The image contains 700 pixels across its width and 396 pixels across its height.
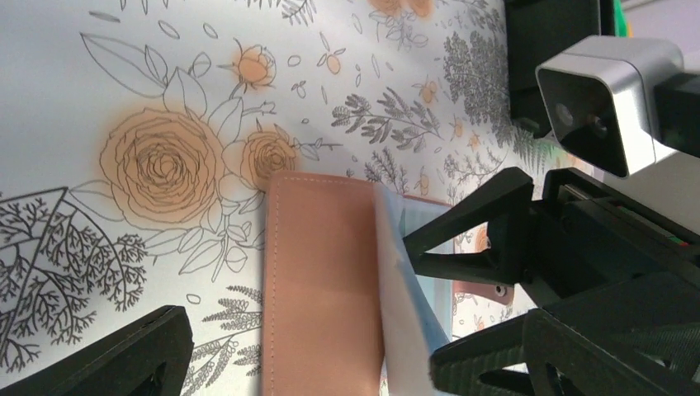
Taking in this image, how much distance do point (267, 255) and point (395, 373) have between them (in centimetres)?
8.0

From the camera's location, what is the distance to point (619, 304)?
0.348 ft

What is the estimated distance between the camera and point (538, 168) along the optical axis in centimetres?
42.0

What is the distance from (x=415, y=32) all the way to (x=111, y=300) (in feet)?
0.74

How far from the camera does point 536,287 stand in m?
0.19

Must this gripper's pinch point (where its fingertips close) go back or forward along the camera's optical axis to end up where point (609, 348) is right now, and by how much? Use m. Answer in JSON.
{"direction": "back", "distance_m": 0.029}

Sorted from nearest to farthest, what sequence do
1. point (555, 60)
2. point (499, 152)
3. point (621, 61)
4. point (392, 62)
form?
point (621, 61), point (555, 60), point (392, 62), point (499, 152)

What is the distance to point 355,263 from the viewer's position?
17.0cm

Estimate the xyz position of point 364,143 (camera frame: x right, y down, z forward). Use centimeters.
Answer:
(0.7, -2.9, 19.6)

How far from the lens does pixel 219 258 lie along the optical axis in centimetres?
13.3

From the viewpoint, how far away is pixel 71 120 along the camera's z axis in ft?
0.34

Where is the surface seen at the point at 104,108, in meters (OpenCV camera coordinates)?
(-0.076, -0.027, 0.108)

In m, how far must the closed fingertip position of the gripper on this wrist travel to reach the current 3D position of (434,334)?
0.05

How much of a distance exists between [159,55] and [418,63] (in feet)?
0.55

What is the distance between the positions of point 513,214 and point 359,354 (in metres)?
0.10

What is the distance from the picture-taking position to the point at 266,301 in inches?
5.72

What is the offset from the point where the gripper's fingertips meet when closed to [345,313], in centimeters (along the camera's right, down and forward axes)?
(-0.5, 1.9, 7.0)

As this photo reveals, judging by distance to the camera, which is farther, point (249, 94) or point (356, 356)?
point (356, 356)

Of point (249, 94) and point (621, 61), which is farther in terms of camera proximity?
point (249, 94)

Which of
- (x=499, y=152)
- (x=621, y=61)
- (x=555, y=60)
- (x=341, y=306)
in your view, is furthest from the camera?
(x=499, y=152)

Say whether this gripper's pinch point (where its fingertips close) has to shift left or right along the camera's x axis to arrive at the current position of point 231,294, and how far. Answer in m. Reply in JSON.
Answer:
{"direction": "left", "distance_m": 0.047}

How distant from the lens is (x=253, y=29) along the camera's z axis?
0.485 feet

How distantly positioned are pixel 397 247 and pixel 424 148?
9.9 cm

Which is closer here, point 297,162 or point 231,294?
point 231,294

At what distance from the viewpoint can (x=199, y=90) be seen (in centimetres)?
13.0

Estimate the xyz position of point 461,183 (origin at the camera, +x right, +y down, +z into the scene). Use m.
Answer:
(0.084, -0.010, 0.275)

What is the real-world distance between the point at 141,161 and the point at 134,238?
0.081 feet
